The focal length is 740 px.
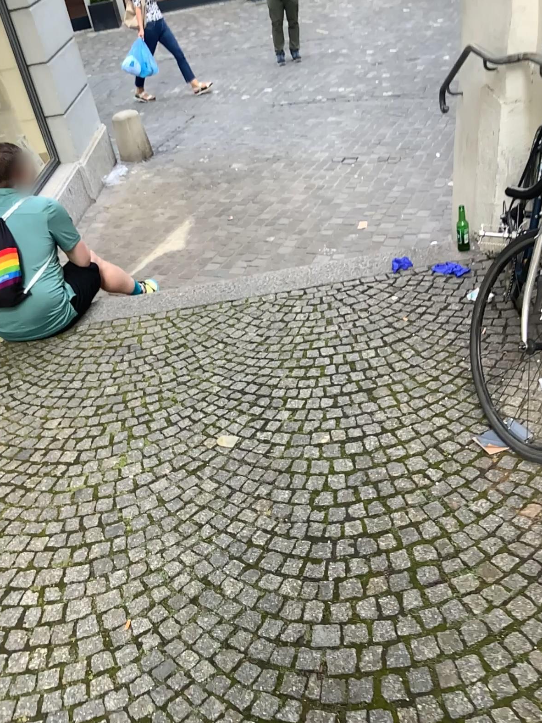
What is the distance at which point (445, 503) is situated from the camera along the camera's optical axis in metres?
2.09

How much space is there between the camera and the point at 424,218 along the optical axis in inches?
163

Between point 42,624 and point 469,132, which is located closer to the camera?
point 42,624

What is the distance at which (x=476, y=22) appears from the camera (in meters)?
3.38

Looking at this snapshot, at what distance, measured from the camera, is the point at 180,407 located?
279 cm

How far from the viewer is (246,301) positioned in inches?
139

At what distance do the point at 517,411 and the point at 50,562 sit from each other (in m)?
1.52

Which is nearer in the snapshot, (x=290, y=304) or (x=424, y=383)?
(x=424, y=383)

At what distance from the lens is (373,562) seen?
1965 millimetres

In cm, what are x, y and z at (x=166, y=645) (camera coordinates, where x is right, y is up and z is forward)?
(-26, -71, 185)

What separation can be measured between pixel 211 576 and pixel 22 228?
2.01m

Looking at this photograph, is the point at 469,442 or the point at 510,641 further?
the point at 469,442

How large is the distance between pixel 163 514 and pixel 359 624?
2.45 feet

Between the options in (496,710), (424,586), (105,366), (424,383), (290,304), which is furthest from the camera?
(290,304)

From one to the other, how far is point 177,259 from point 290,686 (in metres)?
3.56

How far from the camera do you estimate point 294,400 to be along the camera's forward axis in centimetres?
270

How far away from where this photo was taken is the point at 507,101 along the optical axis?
3.03 metres

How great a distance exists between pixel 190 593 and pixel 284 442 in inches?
26.5

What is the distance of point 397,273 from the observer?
346cm

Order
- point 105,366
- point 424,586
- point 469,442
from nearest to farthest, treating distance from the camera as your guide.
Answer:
point 424,586 < point 469,442 < point 105,366

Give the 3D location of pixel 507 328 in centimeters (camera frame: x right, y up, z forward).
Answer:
(90, 13, 280)

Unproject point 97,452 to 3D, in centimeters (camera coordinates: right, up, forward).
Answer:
(-61, -32, 262)

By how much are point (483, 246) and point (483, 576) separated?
189 cm
